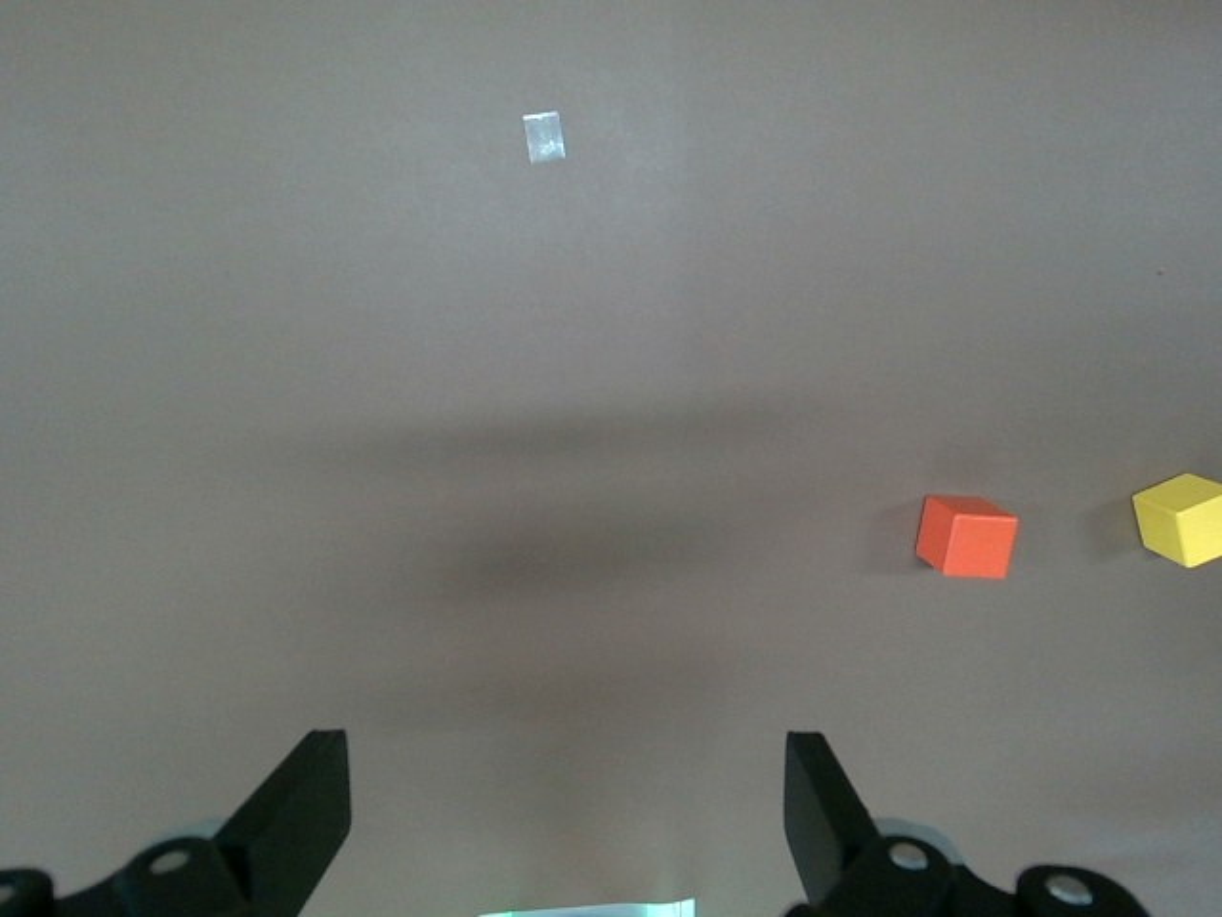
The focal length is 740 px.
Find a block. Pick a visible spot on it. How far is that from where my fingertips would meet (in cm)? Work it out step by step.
Where the fingertips would meet: pixel (570, 746), depth ≈ 16.4 cm
Block: pixel (1177, 511), depth ≈ 56.1 cm
Forward = object depth - fingertip depth = 56.1 - 16.4 = 39.7 cm
Right of the fingertips ≈ 43.9 cm
Down from the fingertips ≈ -2.8 cm
Straight-line distance = √(forward² + right² + down²) = √(39.7² + 43.9² + (-2.8)²) = 59.3 cm
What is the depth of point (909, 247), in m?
0.533
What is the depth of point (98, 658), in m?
0.566
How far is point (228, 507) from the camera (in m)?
0.544
